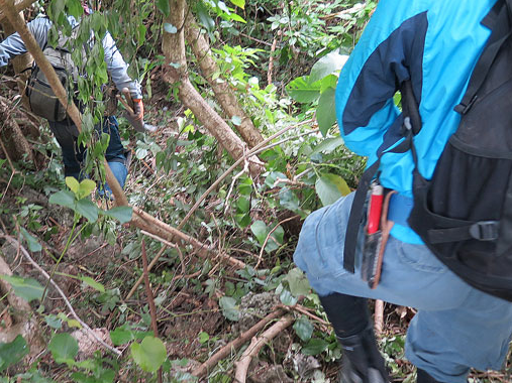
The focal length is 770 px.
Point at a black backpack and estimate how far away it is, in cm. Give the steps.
Location: (43, 87)
Opposite edges: (41, 116), (63, 46)
Span in the image = √((63 - 41)² + (116 - 46)²) = 73 px
Real span ≈ 34.4 cm
Depth = focal length · real span / span in the image = 770 · 34.4 / 73 = 362.8 cm
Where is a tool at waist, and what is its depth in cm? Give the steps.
Location: (376, 234)
Opposite edges: (370, 287), (381, 185)
Span in the image = √((381 - 370)² + (287 - 185)²) = 103 px
Real span ≈ 23.1 cm
Depth = focal length · real span / span in the image = 770 · 23.1 / 103 = 172.7 cm
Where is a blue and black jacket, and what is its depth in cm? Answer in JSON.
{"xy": [424, 57], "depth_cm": 162.3}
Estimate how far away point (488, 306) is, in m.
1.821
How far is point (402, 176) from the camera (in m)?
1.669
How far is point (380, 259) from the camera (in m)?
1.737
